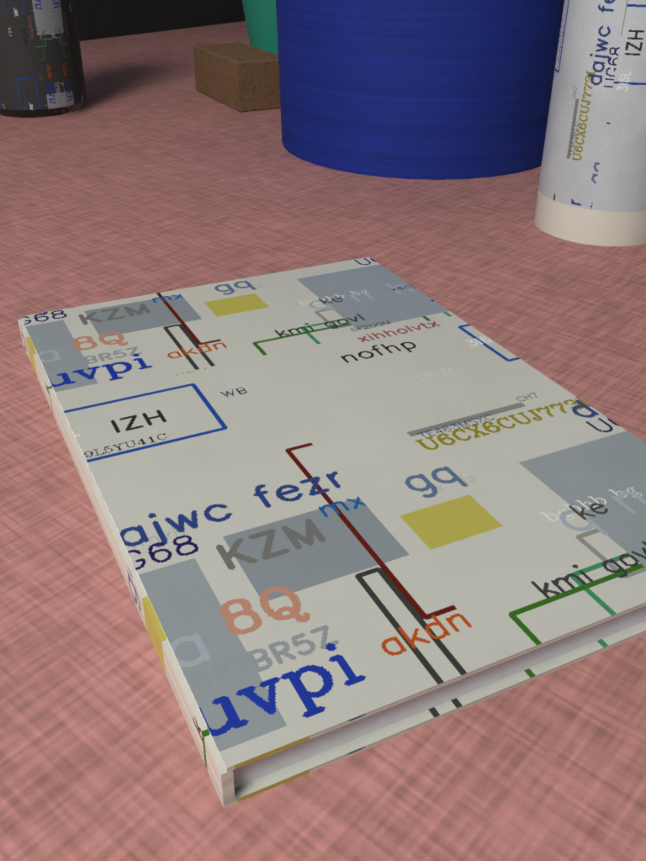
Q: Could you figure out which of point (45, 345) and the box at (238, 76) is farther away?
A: the box at (238, 76)
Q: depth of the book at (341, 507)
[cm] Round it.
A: approximately 19 cm
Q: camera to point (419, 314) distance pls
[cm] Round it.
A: approximately 28 cm
